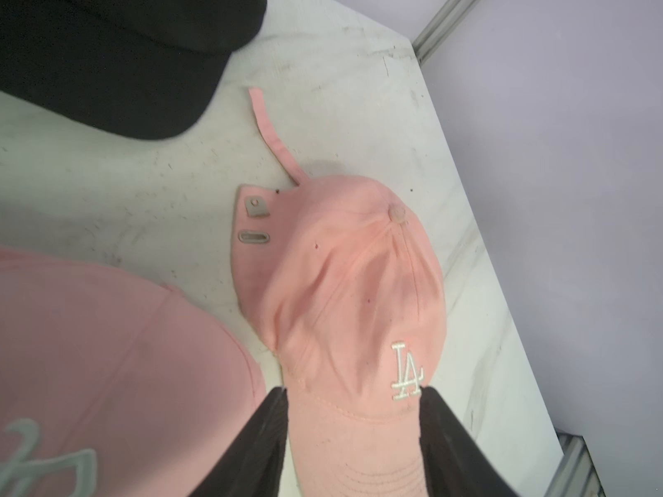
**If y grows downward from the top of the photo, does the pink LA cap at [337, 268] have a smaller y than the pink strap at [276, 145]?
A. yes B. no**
B

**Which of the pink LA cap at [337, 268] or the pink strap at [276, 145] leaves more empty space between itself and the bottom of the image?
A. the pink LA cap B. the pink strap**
B

